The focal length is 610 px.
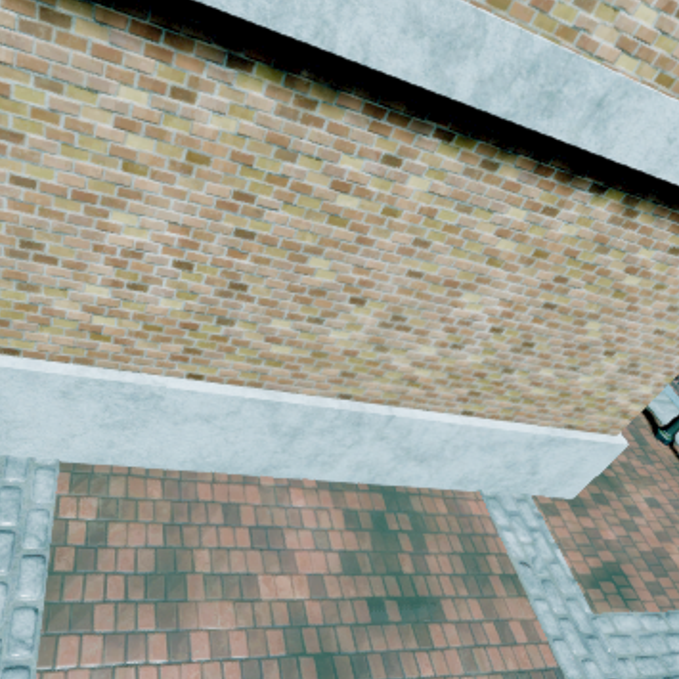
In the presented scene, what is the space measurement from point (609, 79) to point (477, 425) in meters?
2.75

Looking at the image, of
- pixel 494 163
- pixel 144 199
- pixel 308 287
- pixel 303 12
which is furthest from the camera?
pixel 308 287

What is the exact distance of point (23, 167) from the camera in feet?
9.91

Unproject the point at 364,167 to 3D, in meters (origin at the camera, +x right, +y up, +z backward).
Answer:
(0.13, 0.94, -3.45)

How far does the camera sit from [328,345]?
168 inches

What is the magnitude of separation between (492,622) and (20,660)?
3362mm

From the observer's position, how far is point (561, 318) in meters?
4.63

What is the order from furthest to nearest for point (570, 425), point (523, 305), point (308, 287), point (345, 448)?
point (570, 425) > point (345, 448) > point (523, 305) > point (308, 287)

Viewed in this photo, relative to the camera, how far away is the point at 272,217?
3.52 metres

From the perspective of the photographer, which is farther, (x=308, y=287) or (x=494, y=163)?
(x=308, y=287)

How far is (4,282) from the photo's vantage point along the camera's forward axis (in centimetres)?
339

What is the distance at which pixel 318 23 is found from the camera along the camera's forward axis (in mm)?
2825

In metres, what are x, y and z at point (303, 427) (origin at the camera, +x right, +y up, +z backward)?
(-0.28, -0.68, -4.63)

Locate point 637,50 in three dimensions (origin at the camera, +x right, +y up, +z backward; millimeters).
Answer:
(1564, 1503, -3387)

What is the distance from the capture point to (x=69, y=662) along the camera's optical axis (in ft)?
10.9

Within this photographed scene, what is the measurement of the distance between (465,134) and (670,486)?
18.9 feet

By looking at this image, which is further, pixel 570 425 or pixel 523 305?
pixel 570 425

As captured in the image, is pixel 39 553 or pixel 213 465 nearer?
pixel 39 553

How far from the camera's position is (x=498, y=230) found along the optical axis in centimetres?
395

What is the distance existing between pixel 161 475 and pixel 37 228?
2088 millimetres

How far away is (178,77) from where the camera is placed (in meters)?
2.93

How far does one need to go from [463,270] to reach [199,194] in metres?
1.78

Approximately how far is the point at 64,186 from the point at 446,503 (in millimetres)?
4085
